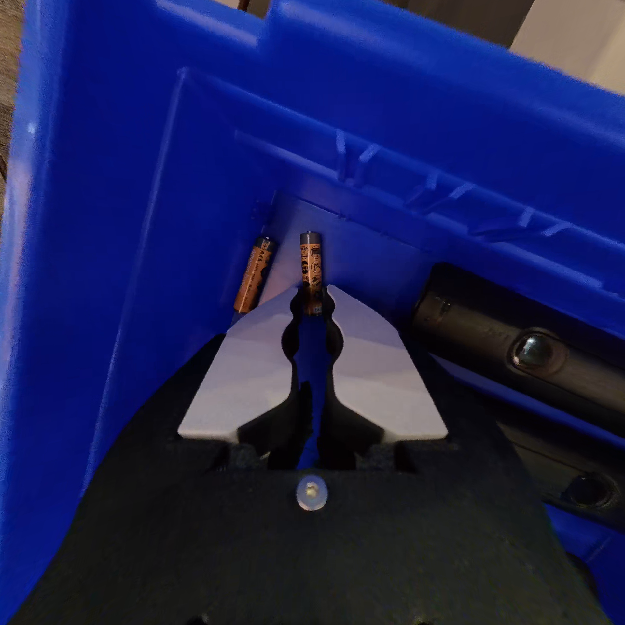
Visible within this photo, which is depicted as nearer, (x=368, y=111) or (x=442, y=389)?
(x=368, y=111)

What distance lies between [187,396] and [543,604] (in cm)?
7.8

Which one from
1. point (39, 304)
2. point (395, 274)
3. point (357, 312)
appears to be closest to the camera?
point (39, 304)

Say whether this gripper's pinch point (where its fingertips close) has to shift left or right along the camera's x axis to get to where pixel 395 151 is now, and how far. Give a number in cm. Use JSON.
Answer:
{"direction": "right", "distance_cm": 1.8}

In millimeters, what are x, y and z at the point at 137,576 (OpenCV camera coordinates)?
(-27, 40, 40)

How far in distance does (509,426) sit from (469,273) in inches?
3.14

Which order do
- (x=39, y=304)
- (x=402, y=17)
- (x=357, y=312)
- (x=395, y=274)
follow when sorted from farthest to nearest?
(x=395, y=274), (x=357, y=312), (x=39, y=304), (x=402, y=17)

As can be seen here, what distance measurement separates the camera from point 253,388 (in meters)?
0.07

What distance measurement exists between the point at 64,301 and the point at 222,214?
59 mm

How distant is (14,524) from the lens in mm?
73

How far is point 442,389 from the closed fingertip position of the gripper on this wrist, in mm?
84

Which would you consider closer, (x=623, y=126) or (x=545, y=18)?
(x=623, y=126)

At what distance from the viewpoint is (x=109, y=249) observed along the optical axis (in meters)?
0.07

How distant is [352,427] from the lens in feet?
0.23

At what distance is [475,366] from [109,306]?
0.15 meters

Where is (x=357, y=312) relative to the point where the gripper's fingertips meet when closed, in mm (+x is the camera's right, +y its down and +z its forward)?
(18, 11, -38)

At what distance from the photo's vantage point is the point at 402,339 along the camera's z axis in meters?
0.09

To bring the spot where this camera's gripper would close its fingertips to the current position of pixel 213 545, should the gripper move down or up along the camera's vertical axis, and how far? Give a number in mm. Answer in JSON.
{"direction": "down", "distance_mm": 48}

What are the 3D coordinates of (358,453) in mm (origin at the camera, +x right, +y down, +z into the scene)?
(13, 39, 73)

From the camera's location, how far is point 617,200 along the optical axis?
0.05 meters

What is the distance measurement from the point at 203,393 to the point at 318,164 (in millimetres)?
78

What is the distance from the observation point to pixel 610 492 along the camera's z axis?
0.13 metres

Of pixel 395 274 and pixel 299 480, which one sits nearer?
pixel 299 480

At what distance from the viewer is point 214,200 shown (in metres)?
0.09

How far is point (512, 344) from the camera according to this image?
0.387 ft

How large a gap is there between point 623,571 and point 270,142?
11.06 inches

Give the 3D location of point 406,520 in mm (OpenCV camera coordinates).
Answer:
(16, 36, 45)
